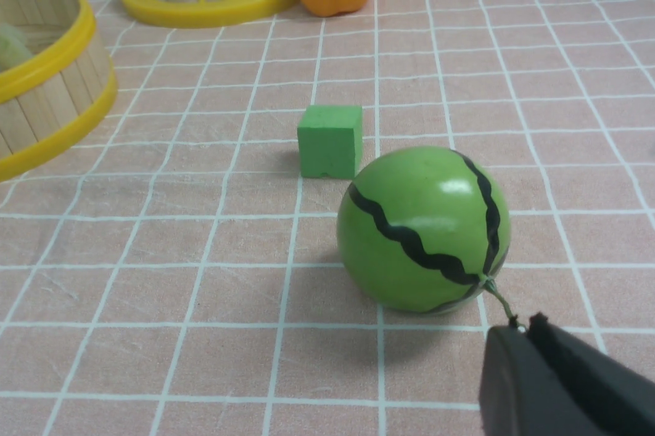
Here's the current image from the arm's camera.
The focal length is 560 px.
Tell me how wide the green ball near (424, 227) is. Report lengths in millimetres.

75

How far does the green ball near (424, 227) lie from the point of view of this shot? Report lengths in millimetres.

227

